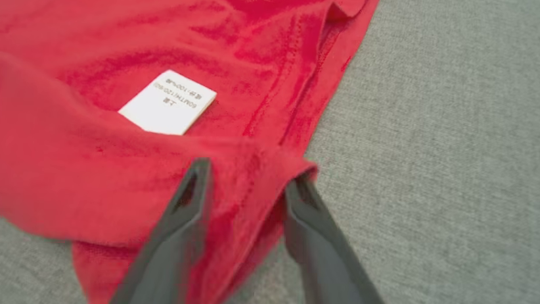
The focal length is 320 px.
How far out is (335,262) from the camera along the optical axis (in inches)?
2.98

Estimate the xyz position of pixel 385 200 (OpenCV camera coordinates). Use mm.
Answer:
(43, 18, 130)

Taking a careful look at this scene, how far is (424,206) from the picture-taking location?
0.427 ft

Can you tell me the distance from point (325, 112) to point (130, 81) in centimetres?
9.3

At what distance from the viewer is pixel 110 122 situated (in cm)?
12.9

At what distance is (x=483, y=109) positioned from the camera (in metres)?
0.160

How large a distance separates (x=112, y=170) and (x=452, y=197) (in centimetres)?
13.2

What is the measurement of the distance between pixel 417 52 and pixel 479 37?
43 millimetres

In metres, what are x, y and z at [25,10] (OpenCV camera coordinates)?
(-0.153, -0.089, 0.183)

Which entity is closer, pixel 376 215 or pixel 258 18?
pixel 376 215

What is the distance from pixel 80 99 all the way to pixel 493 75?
20.2cm

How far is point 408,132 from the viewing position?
14.9 cm

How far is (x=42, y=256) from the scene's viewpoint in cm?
11.1

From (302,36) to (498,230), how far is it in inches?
4.43

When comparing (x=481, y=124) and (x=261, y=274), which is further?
(x=481, y=124)

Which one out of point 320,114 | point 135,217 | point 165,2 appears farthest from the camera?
point 165,2

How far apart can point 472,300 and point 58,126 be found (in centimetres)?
16.9

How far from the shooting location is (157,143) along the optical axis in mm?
124

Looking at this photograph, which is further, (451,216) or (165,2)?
(165,2)

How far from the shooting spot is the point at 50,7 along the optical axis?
18.5cm

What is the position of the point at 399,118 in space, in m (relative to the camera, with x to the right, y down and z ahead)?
(0.058, -0.015, 0.153)

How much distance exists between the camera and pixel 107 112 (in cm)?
13.3

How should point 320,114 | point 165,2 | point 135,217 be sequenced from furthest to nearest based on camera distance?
point 165,2 → point 320,114 → point 135,217
